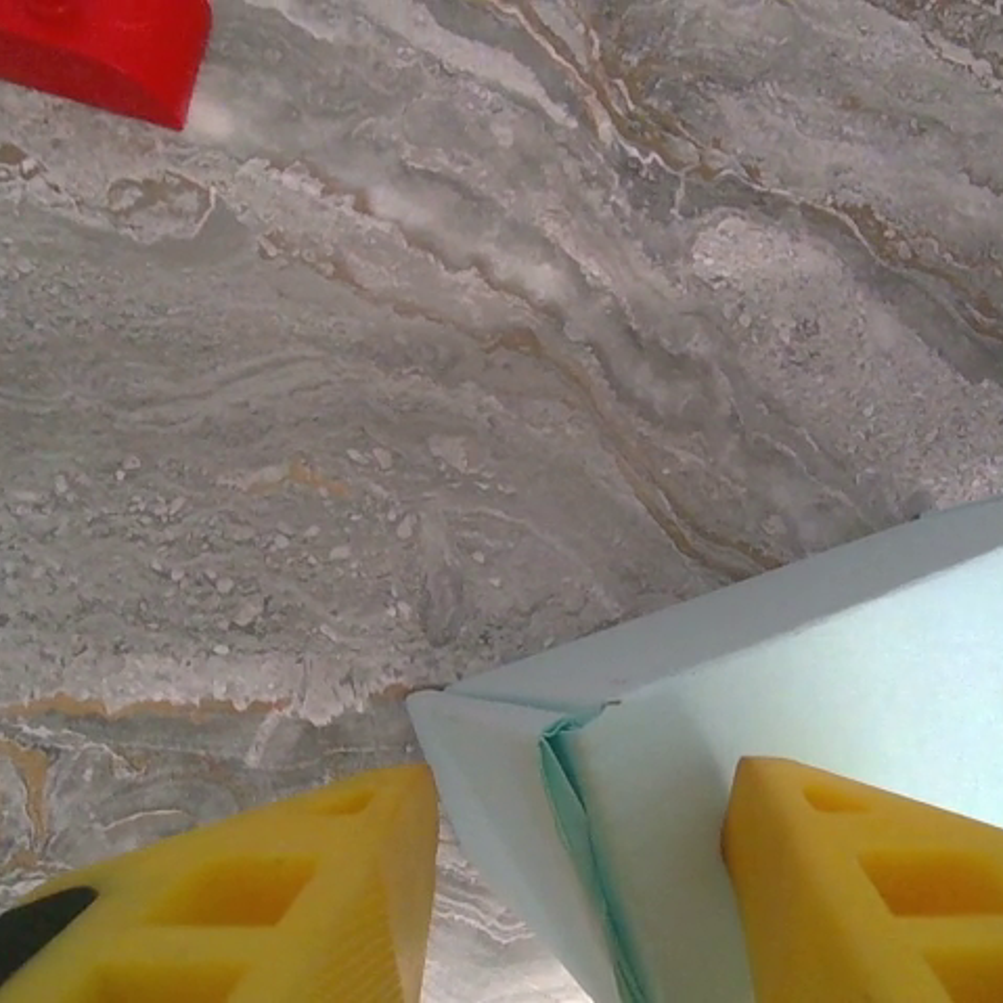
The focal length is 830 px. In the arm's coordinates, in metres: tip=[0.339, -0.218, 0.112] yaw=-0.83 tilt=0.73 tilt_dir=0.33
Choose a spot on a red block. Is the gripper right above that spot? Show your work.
Red block: pixel (49, 45)
Going straight down, the gripper lands at: (583, 810)
Offset right in the picture ~ -0.087 m
Offset up in the picture ~ 0.139 m
Picture right, in the arm's axes = (cos(yaw), sin(yaw)) = (cos(-0.83), sin(-0.83)) = (0.675, -0.738)
Picture up, in the arm's axes = (-sin(yaw), cos(yaw)) = (0.738, 0.675)
Move = offset right * picture right + offset up * picture up = -0.087 * (0.675, -0.738) + 0.139 * (0.738, 0.675) = (0.044, 0.158) m
New position = tip + move = (0.339, -0.218) + (0.044, 0.158) = (0.383, -0.060) m
Distance to move = sqrt(0.044**2 + 0.158**2) = 0.164 m
Lined up (within 0.02 m)? 0.164 >= 0.02, so no
